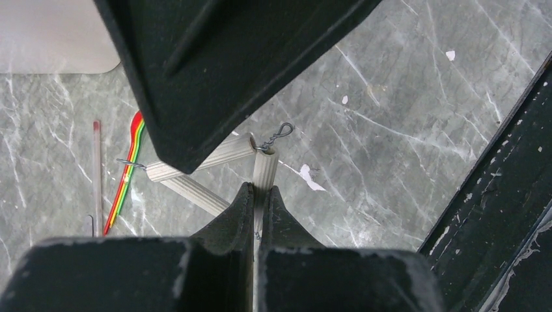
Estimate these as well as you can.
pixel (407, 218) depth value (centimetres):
26.4
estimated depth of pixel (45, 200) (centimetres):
30.3
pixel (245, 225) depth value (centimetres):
9.1
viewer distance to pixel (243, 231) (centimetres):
8.6
